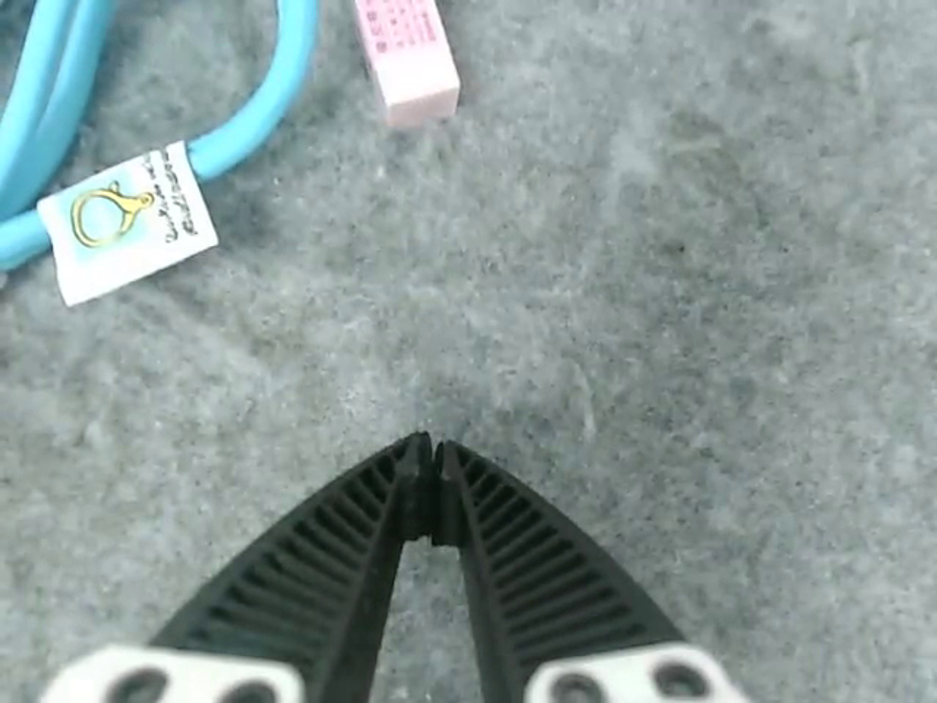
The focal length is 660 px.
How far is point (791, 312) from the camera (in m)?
0.15
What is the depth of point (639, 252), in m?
0.14
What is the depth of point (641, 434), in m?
0.14
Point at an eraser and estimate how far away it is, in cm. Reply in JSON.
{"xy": [406, 57], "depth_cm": 13.2}
